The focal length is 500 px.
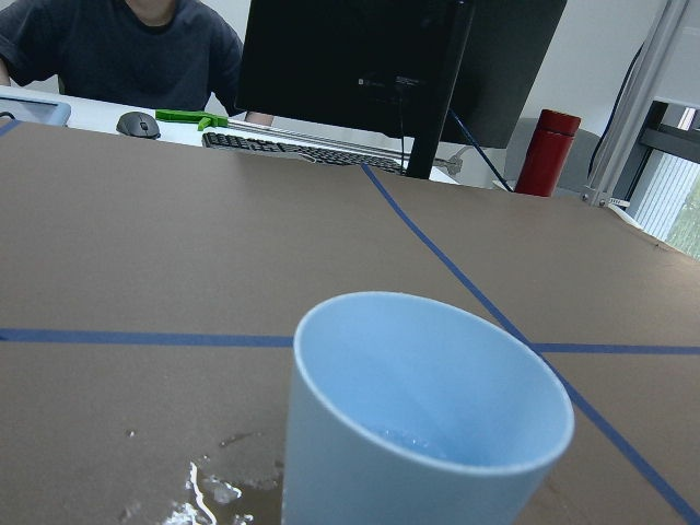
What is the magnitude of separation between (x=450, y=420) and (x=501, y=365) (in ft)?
0.096

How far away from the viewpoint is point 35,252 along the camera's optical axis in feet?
1.015

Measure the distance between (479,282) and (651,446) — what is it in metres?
0.178

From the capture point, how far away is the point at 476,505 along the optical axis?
0.353 feet

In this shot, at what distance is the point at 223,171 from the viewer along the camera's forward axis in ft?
1.774

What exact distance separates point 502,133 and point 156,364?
32.96 inches

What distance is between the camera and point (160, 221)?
390mm

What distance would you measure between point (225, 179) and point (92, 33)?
0.791 metres

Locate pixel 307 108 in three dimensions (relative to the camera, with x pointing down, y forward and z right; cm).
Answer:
(-22.3, 74.0, -6.2)

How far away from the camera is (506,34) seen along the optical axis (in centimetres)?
82.3

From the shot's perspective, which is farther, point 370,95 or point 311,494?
point 370,95

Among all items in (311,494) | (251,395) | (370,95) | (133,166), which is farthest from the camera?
(370,95)

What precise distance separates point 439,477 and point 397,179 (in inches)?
22.84

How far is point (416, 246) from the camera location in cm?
46.1

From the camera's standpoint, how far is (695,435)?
0.934 ft

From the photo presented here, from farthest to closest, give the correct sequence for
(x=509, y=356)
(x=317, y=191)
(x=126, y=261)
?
(x=317, y=191) > (x=126, y=261) > (x=509, y=356)

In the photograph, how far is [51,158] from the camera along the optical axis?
46.5 centimetres

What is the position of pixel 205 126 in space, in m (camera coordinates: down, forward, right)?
(-0.300, 1.126, -0.324)

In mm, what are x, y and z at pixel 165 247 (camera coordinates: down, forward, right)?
(-9, 352, -129)

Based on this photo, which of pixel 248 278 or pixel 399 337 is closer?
pixel 399 337

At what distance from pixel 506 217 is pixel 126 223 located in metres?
0.432

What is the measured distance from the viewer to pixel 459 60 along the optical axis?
0.706 meters

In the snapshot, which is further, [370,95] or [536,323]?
[370,95]
